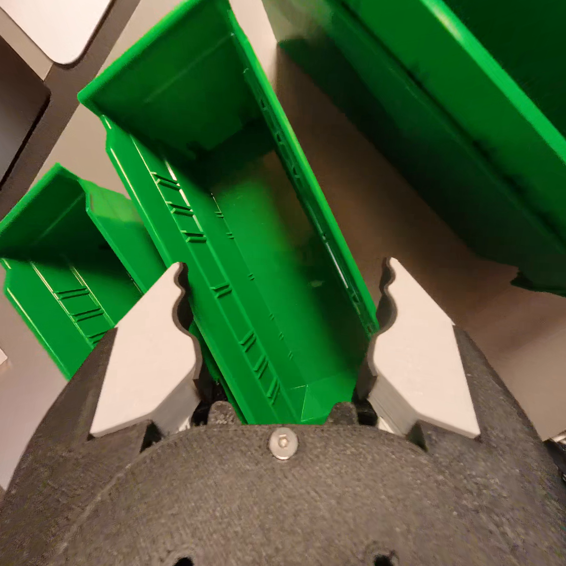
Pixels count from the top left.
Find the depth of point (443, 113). Roughly 4.5 in.
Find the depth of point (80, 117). Roughly 10.1 in.
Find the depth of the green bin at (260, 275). Roughly 9.3 in.
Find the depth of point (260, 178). Roughly 8.8 in.
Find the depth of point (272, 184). Roughly 8.7 in.
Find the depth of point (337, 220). Roughly 8.9 in.
